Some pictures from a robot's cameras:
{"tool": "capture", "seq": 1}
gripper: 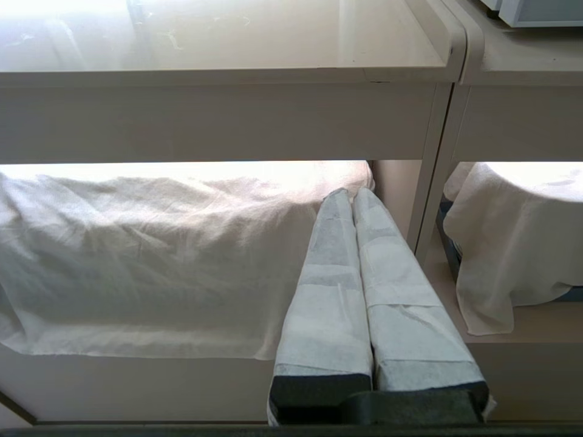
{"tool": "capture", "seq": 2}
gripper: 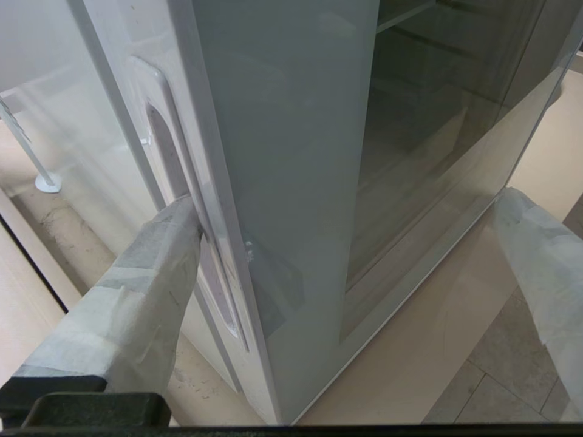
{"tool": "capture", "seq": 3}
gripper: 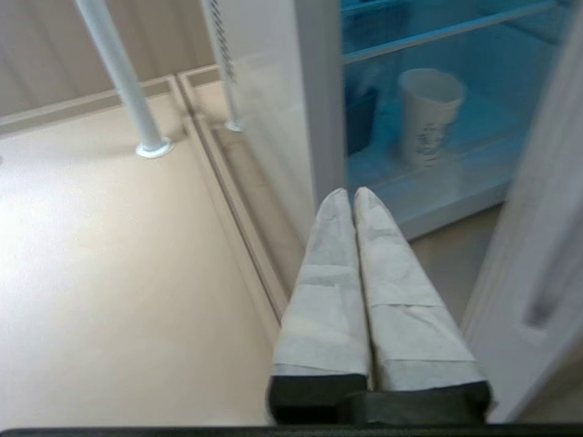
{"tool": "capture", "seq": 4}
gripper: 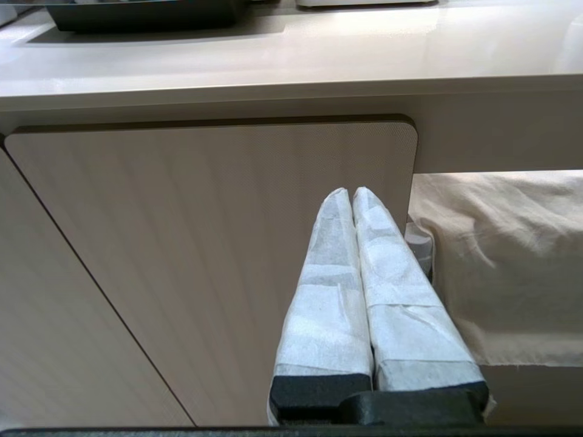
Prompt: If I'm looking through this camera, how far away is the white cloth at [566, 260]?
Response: Looks like 61.6 centimetres.

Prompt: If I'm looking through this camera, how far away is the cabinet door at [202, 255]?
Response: Approximately 49.4 centimetres.

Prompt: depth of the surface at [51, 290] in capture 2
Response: 42.0 centimetres or so.

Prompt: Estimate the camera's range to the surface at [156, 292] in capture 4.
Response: Depth: 55.2 centimetres.

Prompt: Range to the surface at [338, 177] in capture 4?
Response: Looks like 39.9 centimetres.

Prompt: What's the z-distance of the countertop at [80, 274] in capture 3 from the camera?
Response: Roughly 51.3 centimetres.

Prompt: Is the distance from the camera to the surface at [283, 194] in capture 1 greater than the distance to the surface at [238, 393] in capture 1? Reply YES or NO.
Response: NO

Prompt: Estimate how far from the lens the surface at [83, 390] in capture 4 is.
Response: 79.3 centimetres.

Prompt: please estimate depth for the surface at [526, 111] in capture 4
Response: 34.7 centimetres.

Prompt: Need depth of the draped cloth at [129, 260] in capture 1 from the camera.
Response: Depth: 69.4 centimetres.

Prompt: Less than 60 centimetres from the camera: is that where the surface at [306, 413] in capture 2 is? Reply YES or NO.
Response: YES

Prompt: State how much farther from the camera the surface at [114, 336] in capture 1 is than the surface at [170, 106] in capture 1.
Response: Just about 33.8 centimetres.

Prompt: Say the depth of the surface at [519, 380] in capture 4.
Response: The depth is 68.5 centimetres.

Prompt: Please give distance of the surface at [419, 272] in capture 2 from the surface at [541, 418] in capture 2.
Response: I'd say 112.1 centimetres.

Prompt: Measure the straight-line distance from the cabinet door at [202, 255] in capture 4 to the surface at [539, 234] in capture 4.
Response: They're about 52.5 centimetres apart.

